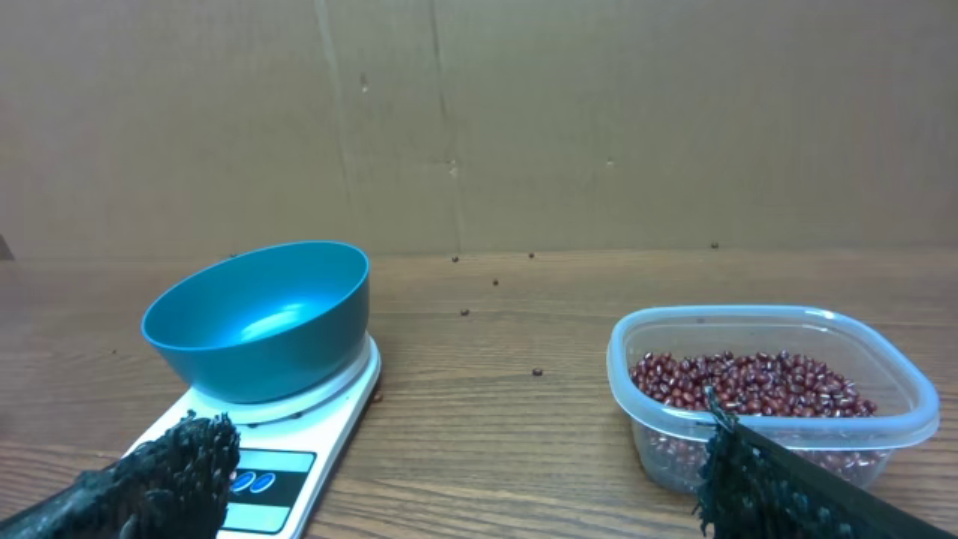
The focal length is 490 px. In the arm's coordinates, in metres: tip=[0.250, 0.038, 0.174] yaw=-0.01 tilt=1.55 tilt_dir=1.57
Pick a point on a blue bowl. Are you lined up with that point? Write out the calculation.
Blue bowl: at (258, 318)
Where the gripper would land if lowered vertically: below the image
Offset right in the image ≈ -0.215 m
Offset up in the image ≈ 0.304 m
Image right, in the arm's axes = (cos(yaw), sin(yaw)) = (cos(-0.01), sin(-0.01)) = (1.000, -0.010)
Image up, in the arm's axes = (-sin(yaw), cos(yaw)) = (0.010, 1.000)
Move = offset right × image right + offset up × image up = -0.215 × (1.000, -0.010) + 0.304 × (0.010, 1.000) = (-0.212, 0.306) m
Goal = tip + move = (0.250, 0.038) + (-0.212, 0.306) = (0.038, 0.344) m
Length of the move = √((-0.212)² + 0.306²) = 0.372 m
Lined up (within 0.02 m)? 0.372 ≥ 0.02, so no
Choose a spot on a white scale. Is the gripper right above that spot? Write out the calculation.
White scale: at (271, 464)
Where the gripper would land if lowered vertically: below the image
Offset right in the image ≈ -0.153 m
Offset up in the image ≈ 0.157 m
Image right, in the arm's axes = (cos(yaw), sin(yaw)) = (cos(-0.01), sin(-0.01)) = (1.000, -0.010)
Image up, in the arm's axes = (-sin(yaw), cos(yaw)) = (0.010, 1.000)
Move = offset right × image right + offset up × image up = -0.153 × (1.000, -0.010) + 0.157 × (0.010, 1.000) = (-0.151, 0.159) m
Goal = tip + move = (0.250, 0.038) + (-0.151, 0.159) = (0.099, 0.197) m
Length of the move = √((-0.151)² + 0.159²) = 0.219 m
Lined up (within 0.02 m)? 0.219 ≥ 0.02, so no
